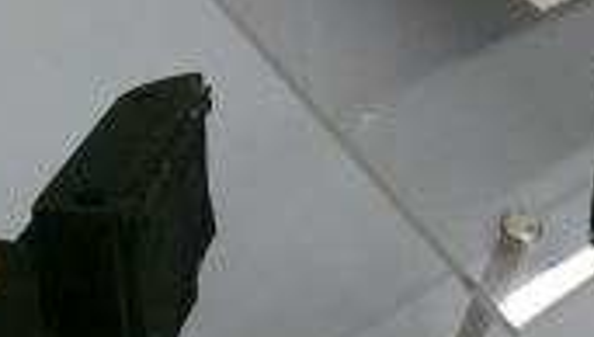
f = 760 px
Tell me the distance from the camera to pixel 39,158.
20.7 centimeters
Estimate the real-world distance between pixel 22,213 and pixel 46,36.
5.7 centimeters
How far is pixel 130,300 from me, looking through this camera?
7.6 centimeters
Are the camera and pixel 46,36 less than 30 centimeters apart? Yes or no?
yes
How far back from the lens is pixel 491,1?
25.9 centimeters
